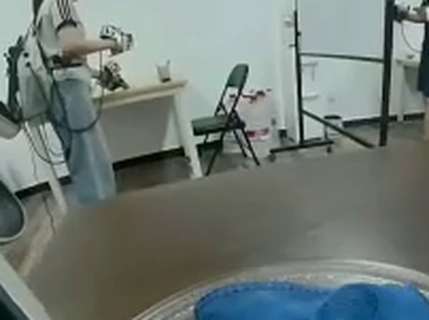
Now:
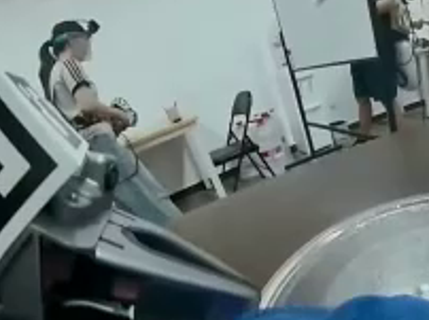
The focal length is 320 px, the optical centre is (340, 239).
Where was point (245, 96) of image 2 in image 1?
[242, 70]
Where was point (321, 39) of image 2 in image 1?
[333, 28]
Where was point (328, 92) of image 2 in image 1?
[329, 83]
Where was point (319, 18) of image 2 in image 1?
[335, 5]
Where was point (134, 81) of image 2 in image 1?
[136, 30]
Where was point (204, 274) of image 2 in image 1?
out of view
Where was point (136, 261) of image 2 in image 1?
out of view
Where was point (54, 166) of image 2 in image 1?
moved
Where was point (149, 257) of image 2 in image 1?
out of view
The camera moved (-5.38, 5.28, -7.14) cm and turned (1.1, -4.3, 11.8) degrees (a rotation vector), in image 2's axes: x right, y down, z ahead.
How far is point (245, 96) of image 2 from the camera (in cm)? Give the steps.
Same point in image 1: (242, 70)
Lens distortion: too large to triangulate
Estimated depth ≈ 221.9 cm
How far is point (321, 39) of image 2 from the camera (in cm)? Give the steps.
Same point in image 1: (333, 28)
Lens distortion: too large to triangulate
Estimated depth ≈ 177.3 cm
